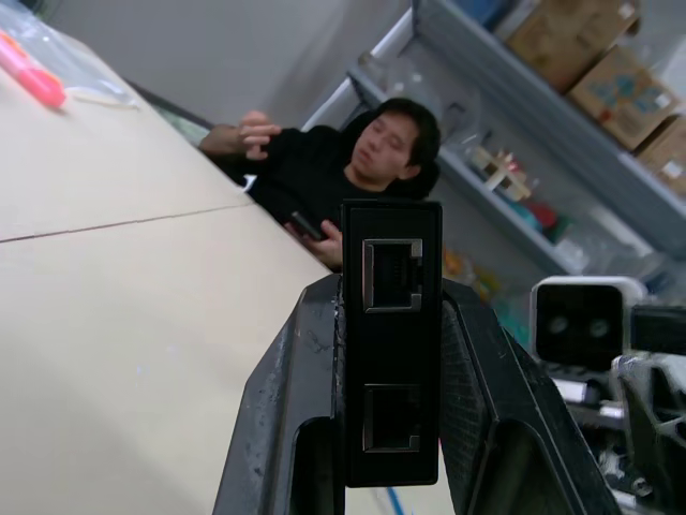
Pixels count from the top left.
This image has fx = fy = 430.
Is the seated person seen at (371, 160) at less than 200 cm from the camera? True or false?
True
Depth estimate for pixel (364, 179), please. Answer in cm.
105.8 cm
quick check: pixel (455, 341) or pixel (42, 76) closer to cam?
Pixel (455, 341)
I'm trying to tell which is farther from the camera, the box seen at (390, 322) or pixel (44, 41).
Pixel (44, 41)
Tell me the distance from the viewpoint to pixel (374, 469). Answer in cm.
8.1 cm
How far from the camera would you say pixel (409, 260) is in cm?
8.4 cm
